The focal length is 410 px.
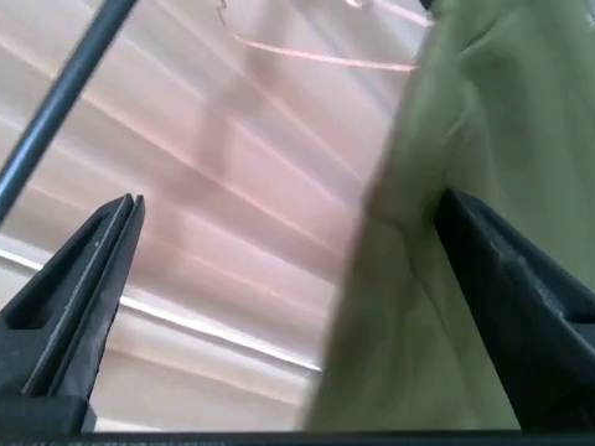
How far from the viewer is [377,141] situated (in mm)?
847

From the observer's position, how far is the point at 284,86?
0.685 metres

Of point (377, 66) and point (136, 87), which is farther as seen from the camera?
point (377, 66)

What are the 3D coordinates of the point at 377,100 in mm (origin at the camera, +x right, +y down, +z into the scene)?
(156, -242, 816)

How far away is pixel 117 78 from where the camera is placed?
0.520 m

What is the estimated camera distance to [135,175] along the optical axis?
0.572m

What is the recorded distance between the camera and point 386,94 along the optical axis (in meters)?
0.827

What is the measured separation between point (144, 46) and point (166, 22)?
0.047 m

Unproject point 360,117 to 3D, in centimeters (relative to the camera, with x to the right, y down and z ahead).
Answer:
(12.0, -20.7, 80.0)

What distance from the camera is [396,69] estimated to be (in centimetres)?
82.6

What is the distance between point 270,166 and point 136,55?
28.7 cm

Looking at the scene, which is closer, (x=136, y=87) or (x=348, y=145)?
(x=136, y=87)

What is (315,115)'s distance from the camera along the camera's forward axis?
738 millimetres

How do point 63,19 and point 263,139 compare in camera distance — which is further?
point 263,139

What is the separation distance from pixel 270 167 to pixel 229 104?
0.141 m

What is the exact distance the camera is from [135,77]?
53.7 centimetres

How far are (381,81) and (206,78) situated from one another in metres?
0.373

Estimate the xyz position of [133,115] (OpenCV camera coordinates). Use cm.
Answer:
(-23.3, -15.3, 55.3)

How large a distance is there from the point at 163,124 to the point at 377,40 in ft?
1.470

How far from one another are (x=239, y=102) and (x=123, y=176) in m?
0.218

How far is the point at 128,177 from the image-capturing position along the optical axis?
567mm
